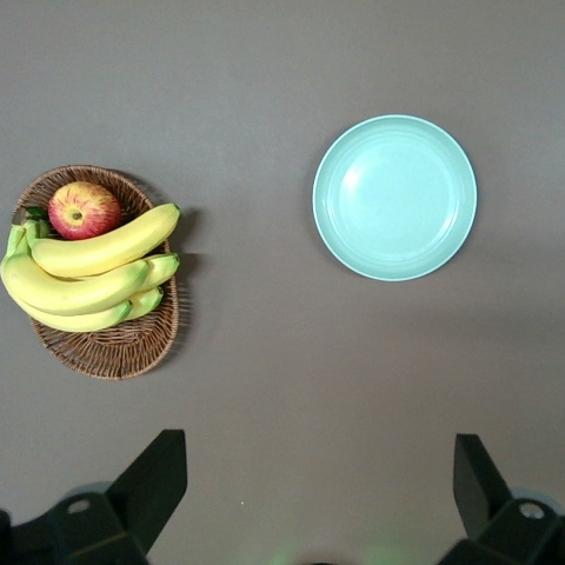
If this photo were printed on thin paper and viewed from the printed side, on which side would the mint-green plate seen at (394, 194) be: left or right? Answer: right
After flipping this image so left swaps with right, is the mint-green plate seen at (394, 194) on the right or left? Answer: left
